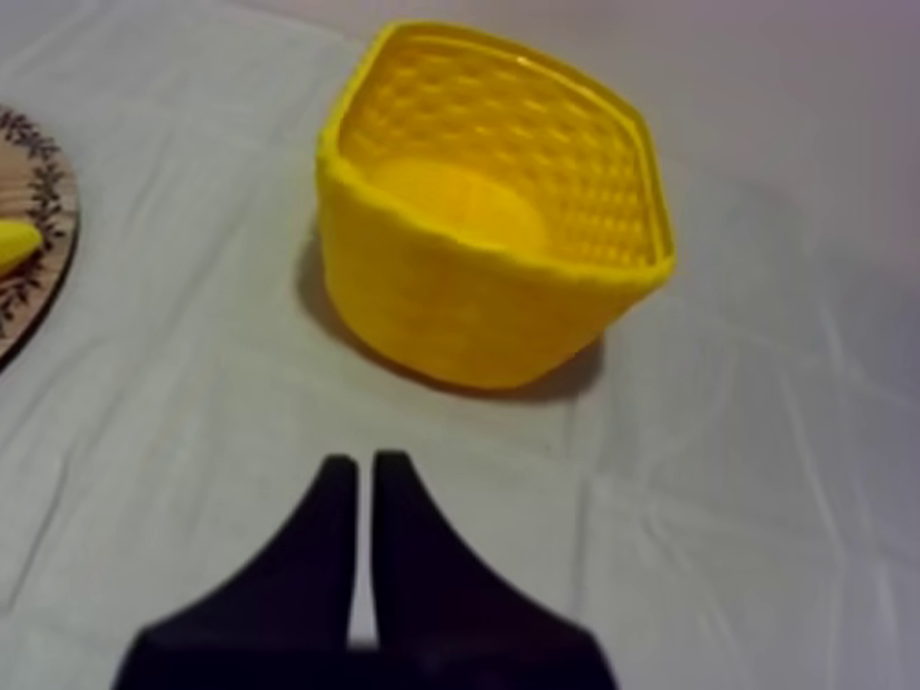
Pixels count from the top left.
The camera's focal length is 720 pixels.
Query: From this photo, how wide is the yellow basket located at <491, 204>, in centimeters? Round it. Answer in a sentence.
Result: The real-world width of the yellow basket located at <491, 204> is close to 16 cm.
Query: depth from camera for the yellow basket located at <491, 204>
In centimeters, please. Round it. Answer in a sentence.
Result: The distance from the camera to the yellow basket located at <491, 204> is 48 cm.
